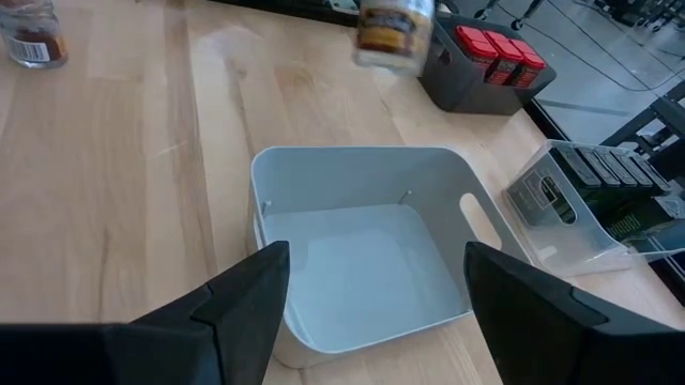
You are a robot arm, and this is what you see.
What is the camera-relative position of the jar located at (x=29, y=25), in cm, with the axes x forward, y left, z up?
[27.7, 25.5, 13.6]
